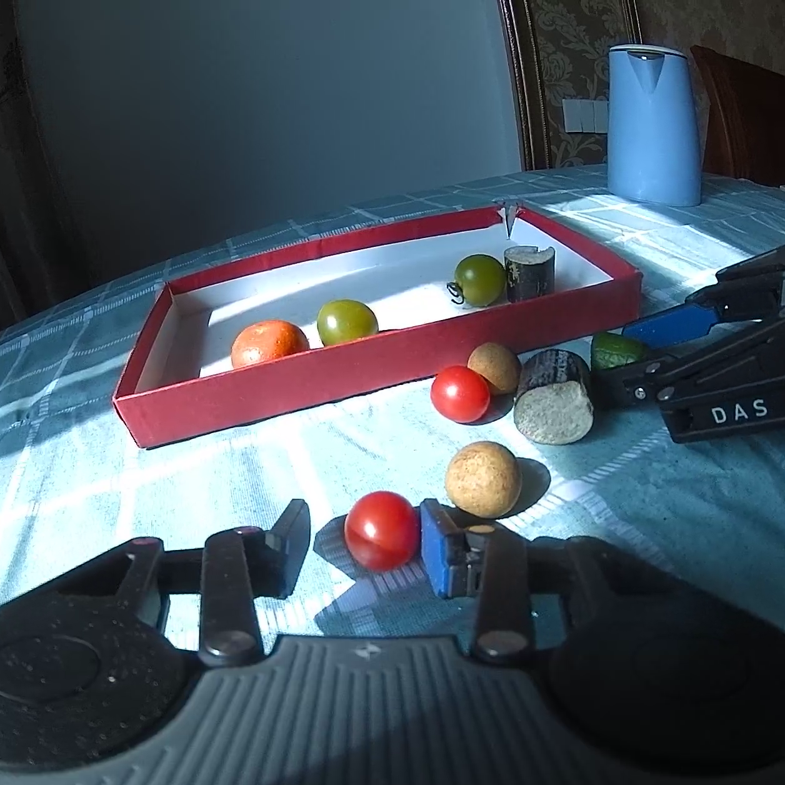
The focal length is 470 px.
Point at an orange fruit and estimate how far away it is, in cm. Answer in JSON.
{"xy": [269, 342], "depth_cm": 24.1}
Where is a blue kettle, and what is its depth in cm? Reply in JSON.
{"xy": [654, 125], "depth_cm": 45.6}
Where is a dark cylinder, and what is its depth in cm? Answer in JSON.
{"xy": [530, 272], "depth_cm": 28.2}
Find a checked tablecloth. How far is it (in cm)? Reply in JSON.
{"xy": [68, 475], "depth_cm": 22.5}
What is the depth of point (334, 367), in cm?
22.9
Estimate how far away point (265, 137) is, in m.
1.01
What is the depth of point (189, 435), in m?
0.23
